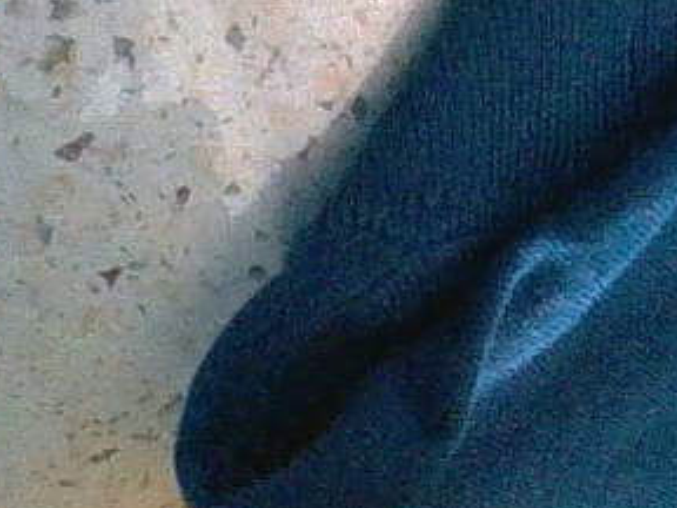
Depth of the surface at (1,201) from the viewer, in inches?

Its depth is about 3.0 inches.

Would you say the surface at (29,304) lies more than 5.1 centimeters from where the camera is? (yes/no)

Yes.

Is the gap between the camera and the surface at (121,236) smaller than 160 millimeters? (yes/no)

Yes.

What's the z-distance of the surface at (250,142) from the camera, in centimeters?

Roughly 8.3 centimeters from the viewpoint.

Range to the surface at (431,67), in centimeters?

Somewhere near 8.5 centimeters.

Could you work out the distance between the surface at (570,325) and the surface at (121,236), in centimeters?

4.4 centimeters or so.

